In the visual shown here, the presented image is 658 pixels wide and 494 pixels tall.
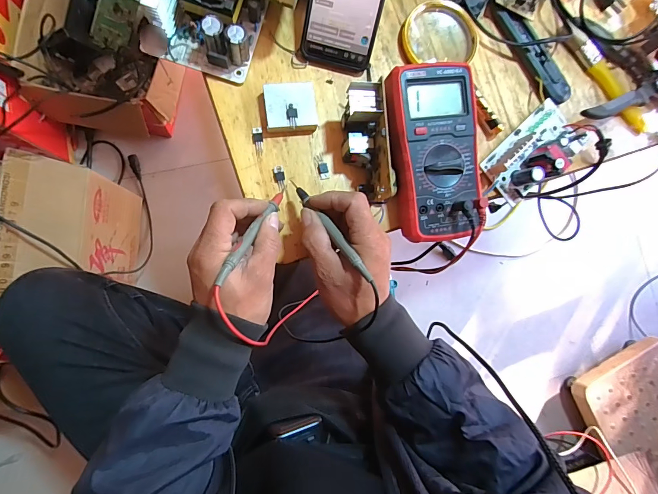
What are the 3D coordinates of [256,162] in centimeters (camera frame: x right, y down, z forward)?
(-7.8, -9.2, 39.0)

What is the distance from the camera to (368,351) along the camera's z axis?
0.351 meters

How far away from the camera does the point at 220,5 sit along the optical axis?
350mm

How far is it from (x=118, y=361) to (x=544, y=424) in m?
1.081

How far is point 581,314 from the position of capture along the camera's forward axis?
102.9 centimetres

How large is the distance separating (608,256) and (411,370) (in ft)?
3.599

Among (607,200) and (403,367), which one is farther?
(607,200)

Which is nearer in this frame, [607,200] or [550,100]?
[550,100]

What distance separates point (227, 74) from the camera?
387 millimetres

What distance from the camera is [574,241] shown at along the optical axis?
108.1 cm

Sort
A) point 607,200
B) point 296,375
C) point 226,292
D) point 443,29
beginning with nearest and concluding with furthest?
point 226,292, point 443,29, point 296,375, point 607,200

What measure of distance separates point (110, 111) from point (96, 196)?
20.0 cm

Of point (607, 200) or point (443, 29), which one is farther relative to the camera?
point (607, 200)

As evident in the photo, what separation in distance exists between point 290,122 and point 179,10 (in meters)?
0.159

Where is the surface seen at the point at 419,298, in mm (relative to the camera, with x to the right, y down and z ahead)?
(247, 142, 983)

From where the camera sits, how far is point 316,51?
395 millimetres

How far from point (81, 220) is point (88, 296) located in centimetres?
19.4

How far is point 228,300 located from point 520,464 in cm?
28.9

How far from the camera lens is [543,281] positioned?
102.8 centimetres

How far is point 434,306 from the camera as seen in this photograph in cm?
98.9

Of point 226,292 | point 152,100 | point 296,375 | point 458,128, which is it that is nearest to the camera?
point 226,292

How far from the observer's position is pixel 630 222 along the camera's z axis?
114.5cm

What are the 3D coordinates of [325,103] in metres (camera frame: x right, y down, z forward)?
(-0.004, -0.162, 0.407)
